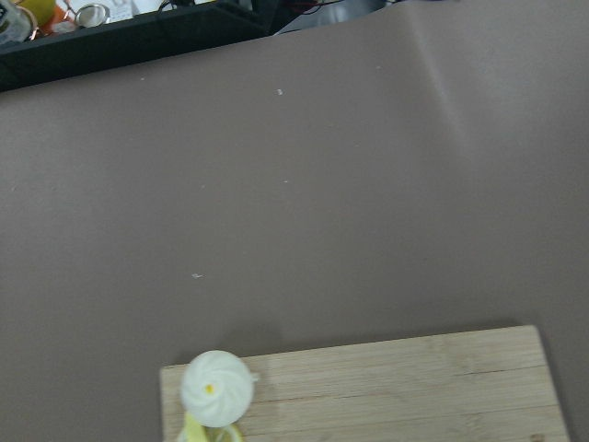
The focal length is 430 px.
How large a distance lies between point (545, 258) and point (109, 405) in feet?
1.380

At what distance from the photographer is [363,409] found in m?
0.361

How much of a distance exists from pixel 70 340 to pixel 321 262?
0.830 ft

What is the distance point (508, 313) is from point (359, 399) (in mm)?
154

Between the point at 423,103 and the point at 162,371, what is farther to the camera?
the point at 423,103

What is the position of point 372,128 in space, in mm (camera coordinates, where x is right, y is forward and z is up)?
(81, 447, 99)

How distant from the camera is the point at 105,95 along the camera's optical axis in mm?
492

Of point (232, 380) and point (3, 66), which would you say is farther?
point (3, 66)

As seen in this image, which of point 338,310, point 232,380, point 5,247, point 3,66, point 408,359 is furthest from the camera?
point 3,66

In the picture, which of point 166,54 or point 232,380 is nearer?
point 232,380

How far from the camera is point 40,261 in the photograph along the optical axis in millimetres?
439

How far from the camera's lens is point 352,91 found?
1.513 feet

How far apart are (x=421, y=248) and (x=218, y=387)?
8.69 inches

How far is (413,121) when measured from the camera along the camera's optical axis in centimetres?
44.4

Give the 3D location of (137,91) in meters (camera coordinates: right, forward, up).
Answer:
(-0.180, 0.489, 0.151)

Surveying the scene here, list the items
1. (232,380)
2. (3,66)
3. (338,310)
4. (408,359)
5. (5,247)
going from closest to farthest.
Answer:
(232,380), (408,359), (338,310), (5,247), (3,66)

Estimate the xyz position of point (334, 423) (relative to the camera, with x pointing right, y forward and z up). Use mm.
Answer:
(33, 360, -168)

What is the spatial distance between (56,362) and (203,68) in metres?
0.343

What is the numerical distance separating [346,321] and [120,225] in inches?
9.82

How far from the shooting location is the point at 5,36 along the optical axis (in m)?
0.484

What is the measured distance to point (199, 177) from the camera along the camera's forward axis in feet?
1.476

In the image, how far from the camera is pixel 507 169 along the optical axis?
41.9cm

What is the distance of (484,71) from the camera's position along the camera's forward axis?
45.2cm
